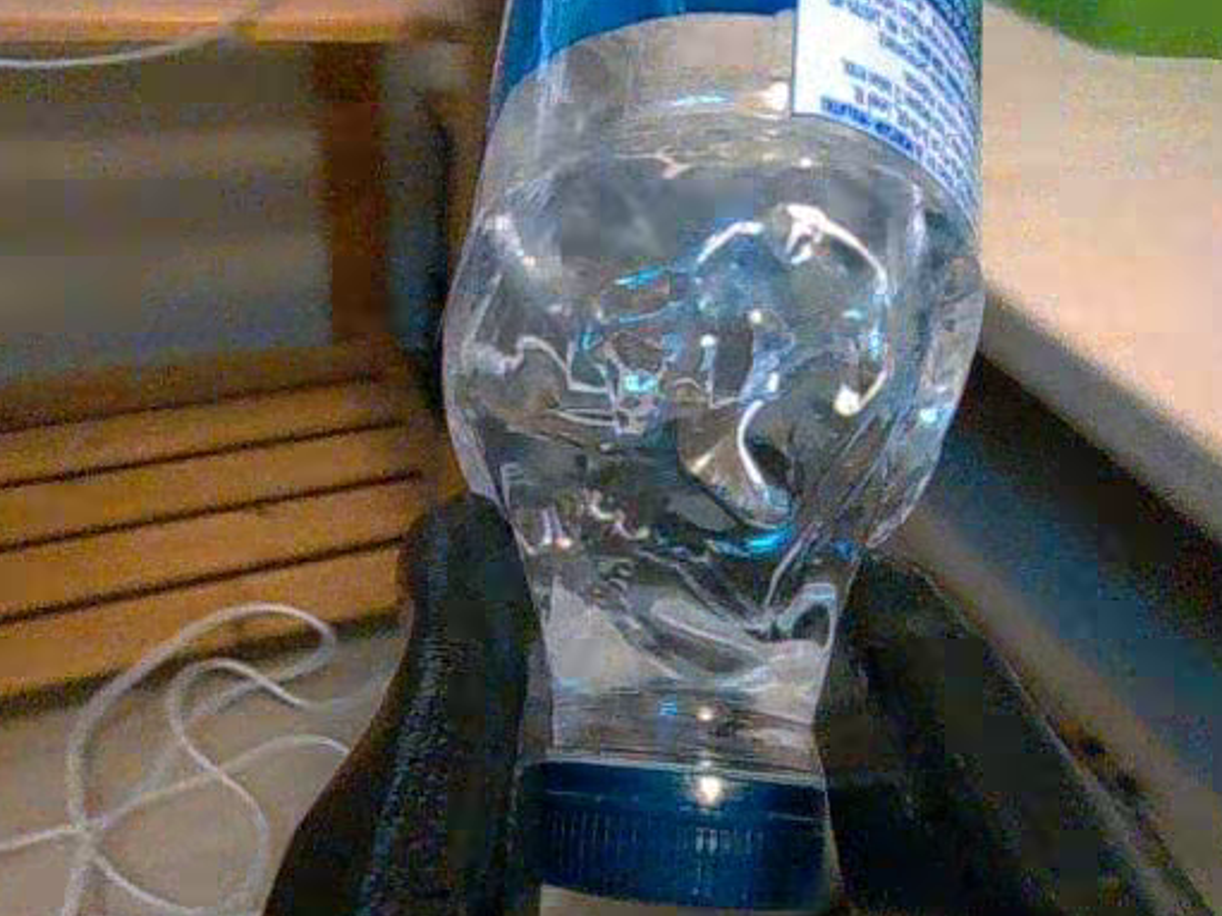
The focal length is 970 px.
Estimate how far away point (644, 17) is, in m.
0.097
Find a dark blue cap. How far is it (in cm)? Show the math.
Location: (630, 833)
Edge pixels: (676, 902), (688, 771)
Span in pixels = sqrt((688 - 676)^2 + (902 - 771)^2) = 132 px
Physical span: about 1.1 cm
Depth = focal length * physical span / span in pixels = 970 * 1.1 / 132 = 8.1 cm
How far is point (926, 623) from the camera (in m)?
0.085
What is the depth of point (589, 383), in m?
0.093
